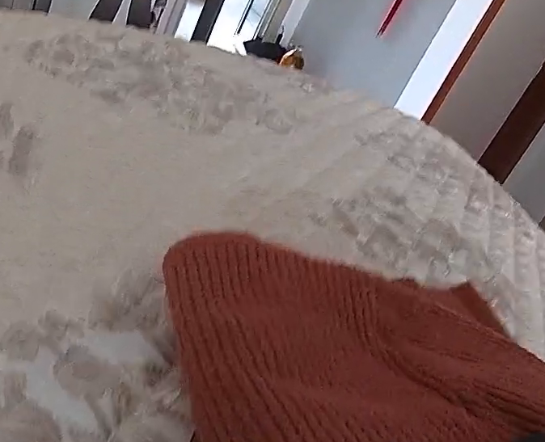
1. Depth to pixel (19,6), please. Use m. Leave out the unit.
0.853
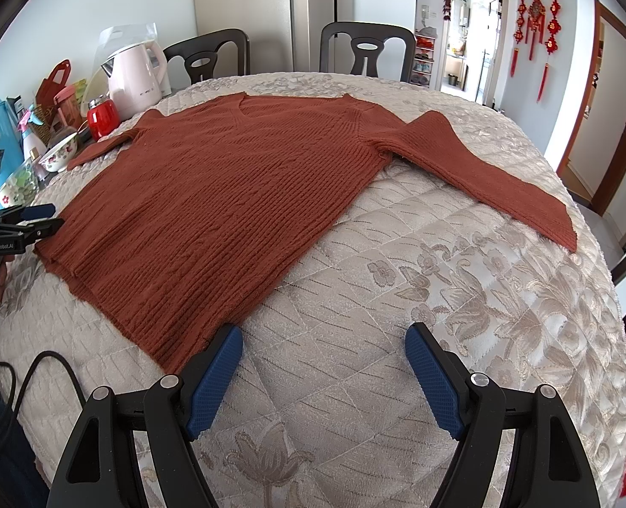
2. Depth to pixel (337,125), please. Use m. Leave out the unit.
0.209
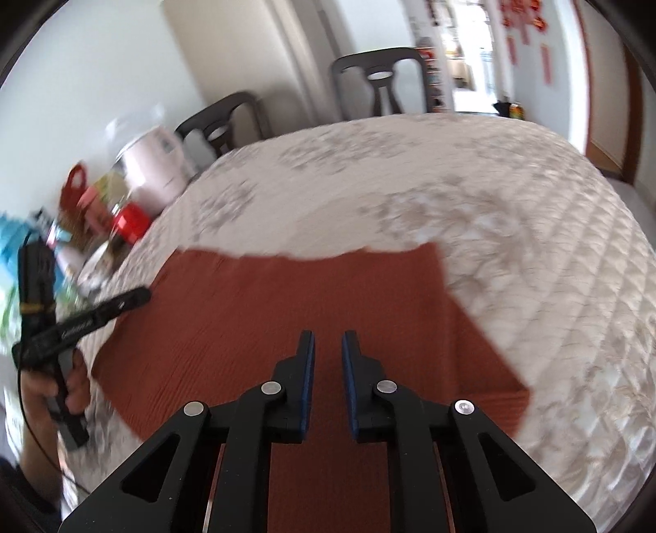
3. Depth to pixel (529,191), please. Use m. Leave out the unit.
0.185
